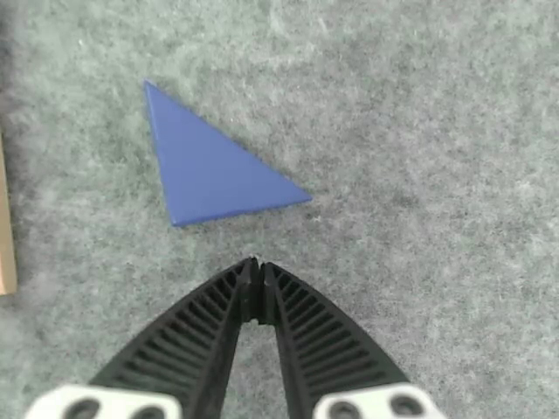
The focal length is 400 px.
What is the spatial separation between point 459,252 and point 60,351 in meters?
0.143

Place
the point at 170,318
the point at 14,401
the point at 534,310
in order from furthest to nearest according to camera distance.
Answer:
the point at 534,310, the point at 14,401, the point at 170,318

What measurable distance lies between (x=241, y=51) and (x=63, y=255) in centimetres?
9.2

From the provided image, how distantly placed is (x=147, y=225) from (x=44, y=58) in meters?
0.065

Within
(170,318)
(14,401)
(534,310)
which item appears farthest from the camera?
(534,310)

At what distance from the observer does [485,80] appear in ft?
0.518

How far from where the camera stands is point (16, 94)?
0.129m

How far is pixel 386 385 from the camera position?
79mm

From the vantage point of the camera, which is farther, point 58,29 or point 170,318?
point 58,29

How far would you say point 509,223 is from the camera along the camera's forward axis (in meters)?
0.155

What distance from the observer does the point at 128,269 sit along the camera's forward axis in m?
0.131

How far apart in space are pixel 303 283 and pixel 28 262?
87 millimetres

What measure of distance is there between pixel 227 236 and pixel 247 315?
0.031 m

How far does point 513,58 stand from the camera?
16.1 centimetres

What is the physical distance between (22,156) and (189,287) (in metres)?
0.068

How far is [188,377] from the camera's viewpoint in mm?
82

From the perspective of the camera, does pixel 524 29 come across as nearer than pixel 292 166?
No

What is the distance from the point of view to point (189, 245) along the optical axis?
0.441 feet

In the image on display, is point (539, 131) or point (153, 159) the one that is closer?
point (153, 159)

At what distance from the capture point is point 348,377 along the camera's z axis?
3.20 inches

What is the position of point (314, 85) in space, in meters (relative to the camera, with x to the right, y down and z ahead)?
(0.014, -0.044, 0.146)

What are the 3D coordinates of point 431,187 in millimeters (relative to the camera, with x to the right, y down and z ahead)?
(59, -7, 151)

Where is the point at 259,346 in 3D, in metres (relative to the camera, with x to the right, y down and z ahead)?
(-0.005, 0.048, 0.134)
